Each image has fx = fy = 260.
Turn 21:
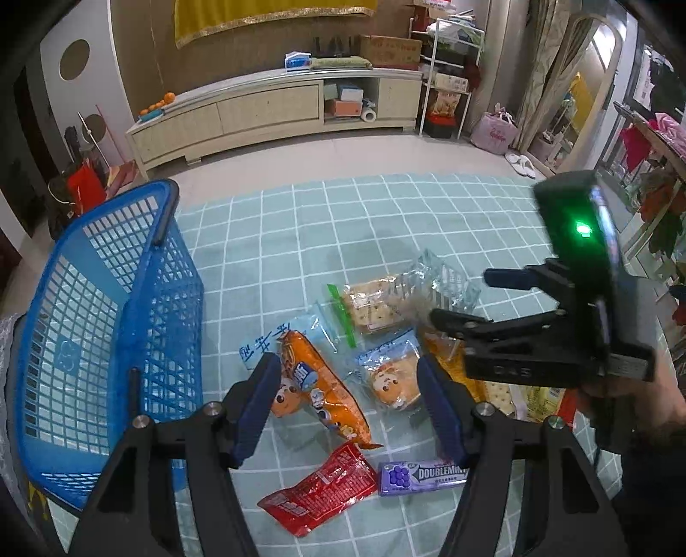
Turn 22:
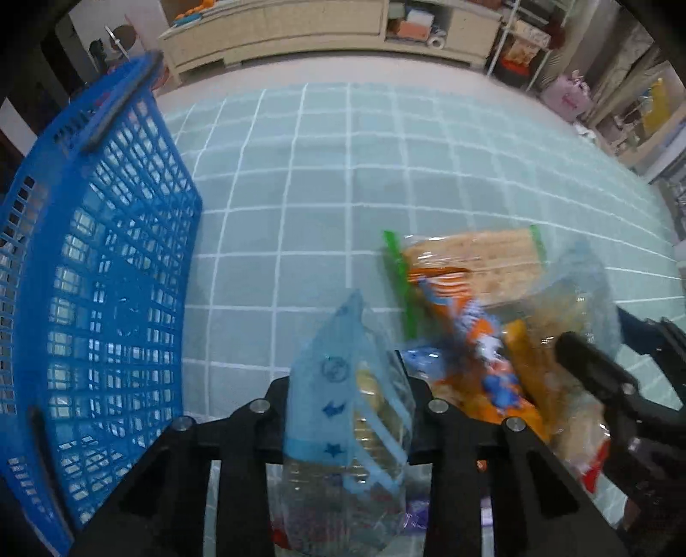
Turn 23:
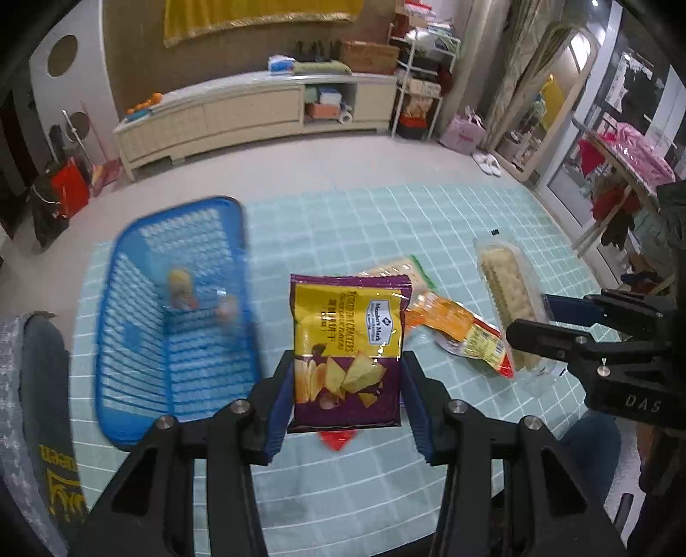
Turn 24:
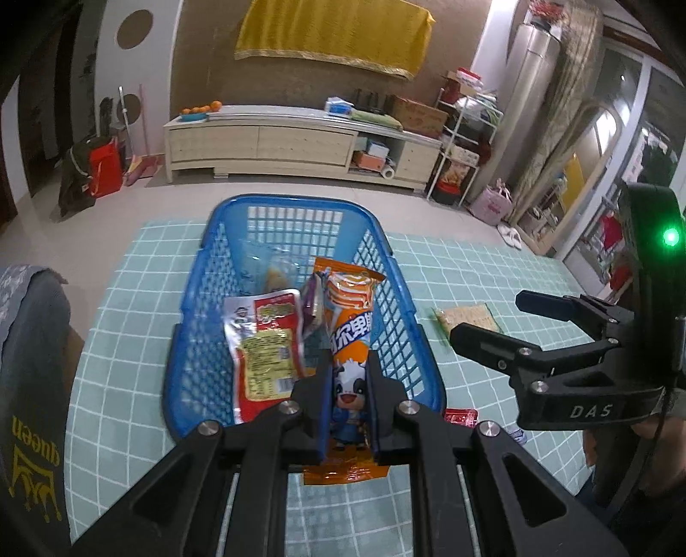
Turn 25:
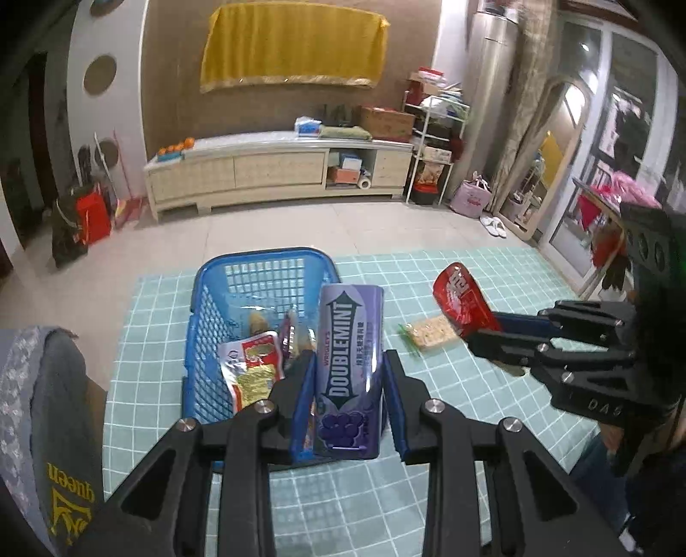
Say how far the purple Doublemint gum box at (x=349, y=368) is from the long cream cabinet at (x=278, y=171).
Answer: About 154.1 centimetres apart.
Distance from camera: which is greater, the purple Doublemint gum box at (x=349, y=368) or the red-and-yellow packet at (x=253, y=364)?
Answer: The red-and-yellow packet is deeper.
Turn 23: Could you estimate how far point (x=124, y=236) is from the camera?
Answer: 23.4 centimetres or so.
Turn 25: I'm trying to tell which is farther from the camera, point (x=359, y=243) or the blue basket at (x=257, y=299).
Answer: Looks like point (x=359, y=243).
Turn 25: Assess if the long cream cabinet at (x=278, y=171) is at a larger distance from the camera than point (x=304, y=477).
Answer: Yes
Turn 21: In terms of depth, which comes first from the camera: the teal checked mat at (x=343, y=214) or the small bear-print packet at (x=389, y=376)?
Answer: Looks like the small bear-print packet.
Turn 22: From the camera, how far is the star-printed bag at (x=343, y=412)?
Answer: It's roughly 6.3 centimetres from the lens.
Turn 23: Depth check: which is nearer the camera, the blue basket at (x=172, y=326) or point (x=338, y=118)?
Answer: I'd say the blue basket at (x=172, y=326).
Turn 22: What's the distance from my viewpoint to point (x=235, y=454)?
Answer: It's roughly 5.3 centimetres from the lens.
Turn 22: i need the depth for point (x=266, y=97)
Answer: Somewhere near 21.1 centimetres.
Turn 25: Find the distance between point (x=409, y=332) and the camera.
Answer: Maybe 43.3 centimetres.
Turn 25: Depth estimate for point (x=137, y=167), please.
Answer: It's roughly 126.0 centimetres from the lens.
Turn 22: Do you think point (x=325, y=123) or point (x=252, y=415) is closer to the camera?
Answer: Pretty sure it's point (x=252, y=415).
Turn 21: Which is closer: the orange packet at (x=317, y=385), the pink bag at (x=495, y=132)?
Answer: the orange packet
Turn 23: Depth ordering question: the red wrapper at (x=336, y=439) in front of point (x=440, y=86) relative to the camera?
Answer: Yes
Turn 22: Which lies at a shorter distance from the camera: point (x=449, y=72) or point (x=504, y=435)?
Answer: Looks like point (x=504, y=435).
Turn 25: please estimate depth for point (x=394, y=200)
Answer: About 179.3 centimetres.
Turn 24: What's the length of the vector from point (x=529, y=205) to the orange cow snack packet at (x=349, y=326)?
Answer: Around 240.4 centimetres, point to point.
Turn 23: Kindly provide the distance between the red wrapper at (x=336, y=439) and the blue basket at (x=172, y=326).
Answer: Estimated: 26.7 centimetres.
